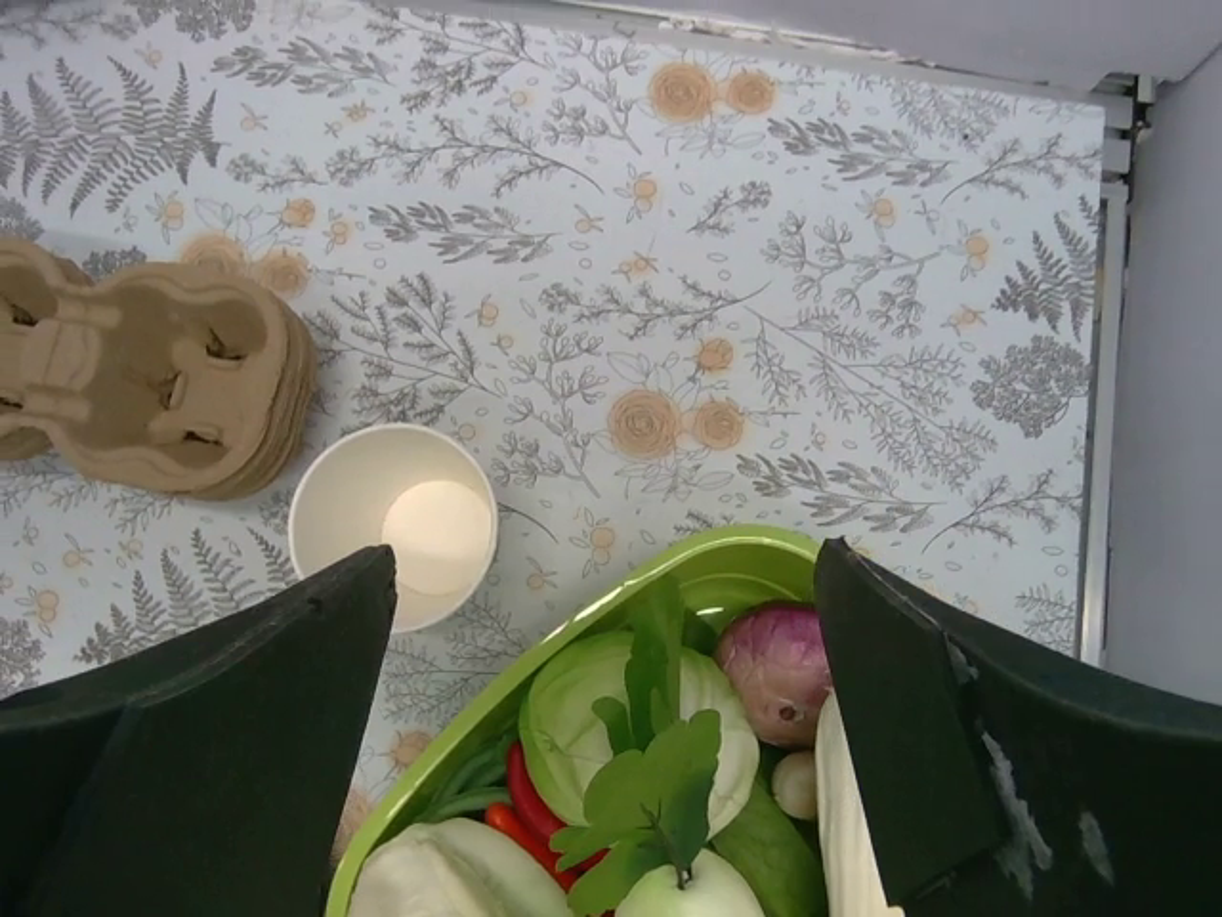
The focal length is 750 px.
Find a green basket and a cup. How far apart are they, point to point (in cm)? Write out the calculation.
Green basket: at (732, 568), depth ≈ 34.4 cm
Cup: at (396, 486), depth ≈ 36.1 cm
Offset across the image ≈ 16.3 cm
Depth offset = 36.1 - 34.4 = 1.7 cm
Total distance = sqrt(offset across the image^2 + depth offset^2) = sqrt(16.3^2 + 1.7^2) = 16.4 cm
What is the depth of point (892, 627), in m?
0.11
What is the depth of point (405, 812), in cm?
31.3
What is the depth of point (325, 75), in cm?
44.3
